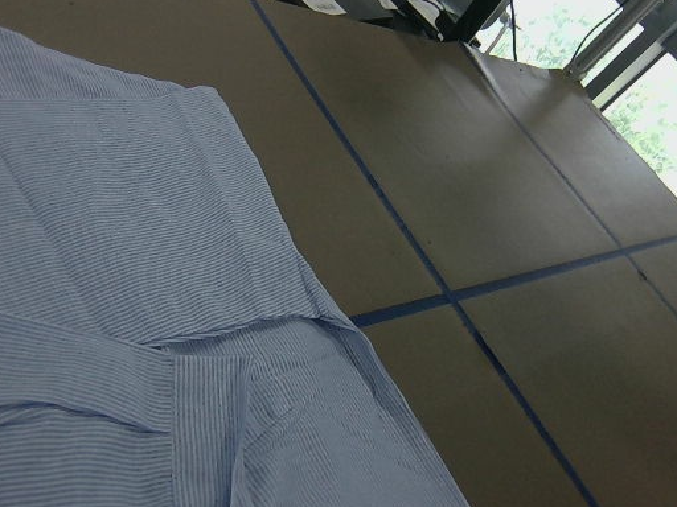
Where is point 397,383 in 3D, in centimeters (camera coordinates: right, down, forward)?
(4.0, 8.9, 41.6)

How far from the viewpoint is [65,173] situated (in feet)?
1.213

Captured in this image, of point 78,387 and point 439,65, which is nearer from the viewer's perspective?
point 78,387

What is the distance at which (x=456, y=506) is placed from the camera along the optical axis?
37.5 centimetres

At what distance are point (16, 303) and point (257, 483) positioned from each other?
0.151m

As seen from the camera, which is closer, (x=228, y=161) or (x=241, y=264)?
(x=241, y=264)

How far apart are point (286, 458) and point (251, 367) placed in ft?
0.183

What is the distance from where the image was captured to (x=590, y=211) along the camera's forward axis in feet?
2.706

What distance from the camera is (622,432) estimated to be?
20.93 inches

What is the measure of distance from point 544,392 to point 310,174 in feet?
0.866

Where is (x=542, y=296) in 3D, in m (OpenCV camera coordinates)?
(0.201, 0.042, 0.607)

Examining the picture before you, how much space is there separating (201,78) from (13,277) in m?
0.265

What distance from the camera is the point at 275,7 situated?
0.680 meters

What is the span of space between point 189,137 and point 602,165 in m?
0.745

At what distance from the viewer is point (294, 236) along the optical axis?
453mm

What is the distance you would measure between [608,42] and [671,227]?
15.84 inches

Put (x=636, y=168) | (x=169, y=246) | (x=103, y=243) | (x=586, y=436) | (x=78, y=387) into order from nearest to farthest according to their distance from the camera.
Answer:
(x=78, y=387) < (x=103, y=243) < (x=169, y=246) < (x=586, y=436) < (x=636, y=168)

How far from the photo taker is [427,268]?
20.63 inches

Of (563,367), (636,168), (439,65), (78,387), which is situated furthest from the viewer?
(636,168)

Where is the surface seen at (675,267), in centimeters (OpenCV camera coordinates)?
(47.4, 2.0, 87.3)

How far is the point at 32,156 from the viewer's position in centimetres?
36.4

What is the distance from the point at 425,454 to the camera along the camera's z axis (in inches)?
15.20

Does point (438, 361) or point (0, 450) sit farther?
point (438, 361)
